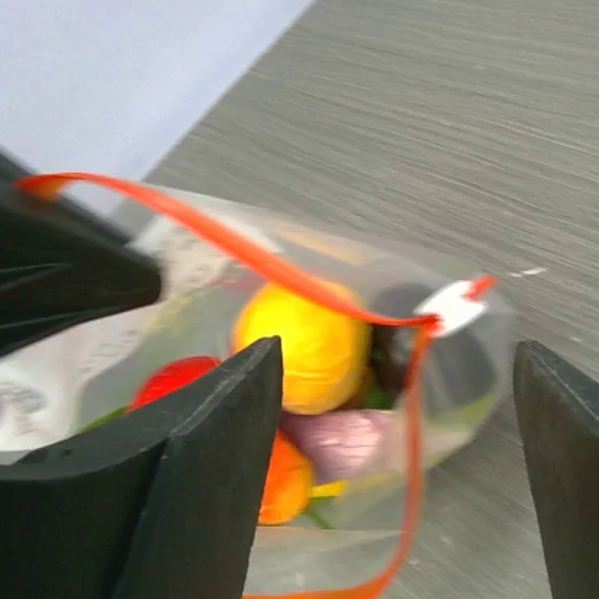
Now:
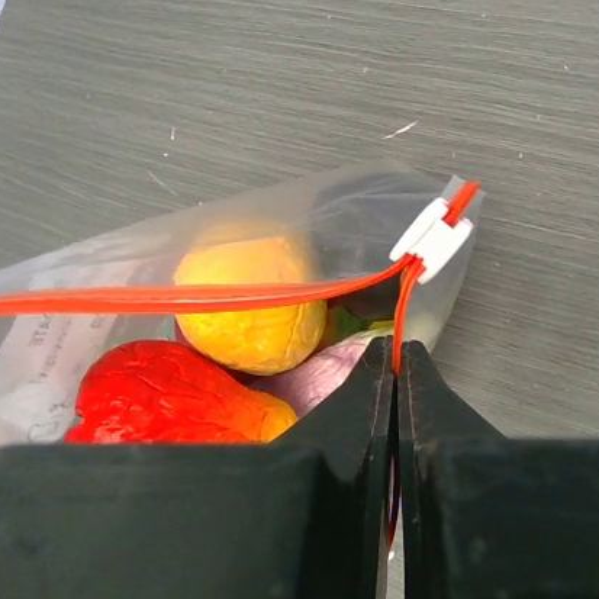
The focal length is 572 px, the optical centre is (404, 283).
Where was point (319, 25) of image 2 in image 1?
[475, 169]
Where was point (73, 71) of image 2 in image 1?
[252, 159]
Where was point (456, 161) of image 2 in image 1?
[575, 311]
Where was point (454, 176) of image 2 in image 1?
[572, 324]
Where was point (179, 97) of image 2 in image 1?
[334, 199]
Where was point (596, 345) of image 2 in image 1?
out of view
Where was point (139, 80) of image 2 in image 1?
[305, 178]
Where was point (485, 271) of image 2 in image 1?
hidden
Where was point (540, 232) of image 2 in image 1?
out of view
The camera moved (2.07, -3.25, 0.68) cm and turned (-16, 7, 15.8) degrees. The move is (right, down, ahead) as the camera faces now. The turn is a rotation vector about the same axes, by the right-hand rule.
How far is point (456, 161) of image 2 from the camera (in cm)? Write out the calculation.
In image 1: (575, 311)
Lens distortion: small
Without the rotation = (575, 311) rotated by (16, -7, -15.8) degrees = (485, 113)
Shift in y = 113 − 161 = -48 px
Pixels from centre = 113 − 283 = -170 px
Depth = (focal length × move down − pixels from centre × move ahead) / shift = (572 × (-3.25) − (-170) × 0.68) / (-48) = (-1859 − (-115.6)) / (-48) = -1743.4 / (-48) = 36.3 cm
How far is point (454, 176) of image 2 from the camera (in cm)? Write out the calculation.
In image 1: (572, 324)
Lens distortion: small
Without the rotation = (572, 324) rotated by (16, -7, -15.8) degrees = (485, 127)
Shift in y = 127 − 176 = -49 px
Pixels from centre = 127 − 283 = -156 px
Depth = (focal length × move down − pixels from centre × move ahead) / shift = (572 × (-3.25) − (-156) × 0.68) / (-49) = (-1859 − (-106.08)) / (-49) = -1752.92 / (-49) = 35.8 cm
